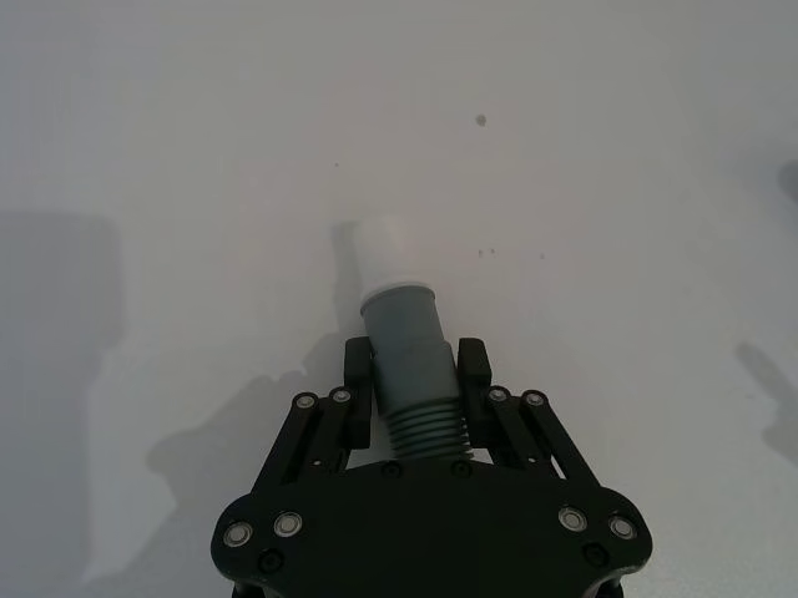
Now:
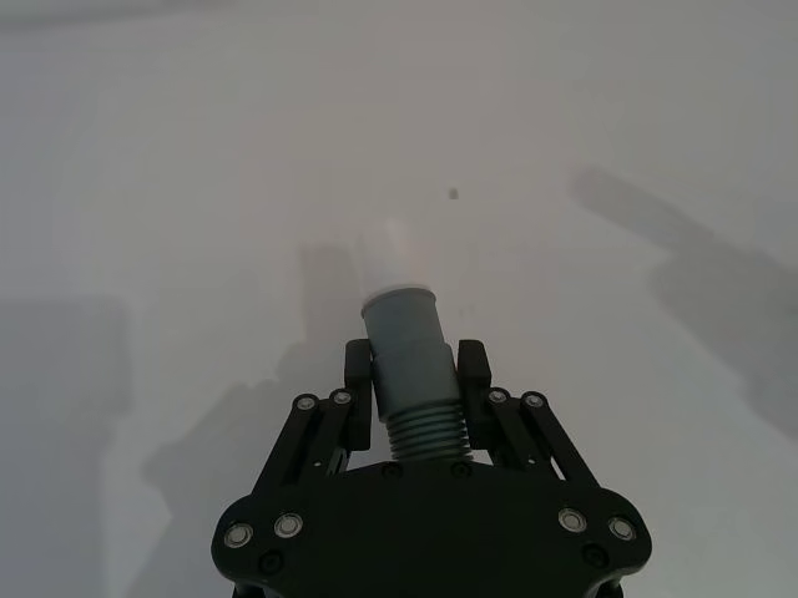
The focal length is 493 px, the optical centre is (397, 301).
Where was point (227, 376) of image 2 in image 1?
[213, 291]
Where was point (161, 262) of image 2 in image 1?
[144, 155]
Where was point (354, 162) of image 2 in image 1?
[373, 68]
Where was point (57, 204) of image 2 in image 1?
[22, 73]
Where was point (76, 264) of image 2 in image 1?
[43, 146]
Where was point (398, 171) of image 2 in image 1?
[421, 84]
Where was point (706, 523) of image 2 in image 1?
[712, 494]
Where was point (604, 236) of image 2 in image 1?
[637, 182]
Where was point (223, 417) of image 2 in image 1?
[206, 336]
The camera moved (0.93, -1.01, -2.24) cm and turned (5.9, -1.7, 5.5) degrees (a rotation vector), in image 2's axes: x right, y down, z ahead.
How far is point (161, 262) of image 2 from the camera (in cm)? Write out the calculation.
Match in image 1: (144, 155)
Lens distortion: small
Corrected for the turn = (144, 155) rotated by (-5.9, 1.7, -5.5) degrees = (158, 233)
Disparity in y = 233 - 262 = -29 px
Pixels from centre = 233 - 301 = -68 px
Depth = (focal length * move down - pixels from centre * move ahead) / disparity = (493 * (-1.01) - (-68) * (-2.24)) / (-29) = (-497.93 - 152.32) / (-29) = -650.25 / (-29) = 22.4 cm
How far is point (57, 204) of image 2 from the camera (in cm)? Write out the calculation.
Match in image 1: (22, 73)
Lens distortion: small
Corrected for the turn = (22, 73) rotated by (-5.9, 1.7, -5.5) degrees = (41, 170)
Disparity in y = 170 - 204 = -34 px
Pixels from centre = 170 - 301 = -131 px
Depth = (focal length * move down - pixels from centre * move ahead) / disparity = (493 * (-1.01) - (-131) * (-2.24)) / (-34) = (-497.93 - 293.44) / (-34) = -791.37 / (-34) = 23.3 cm
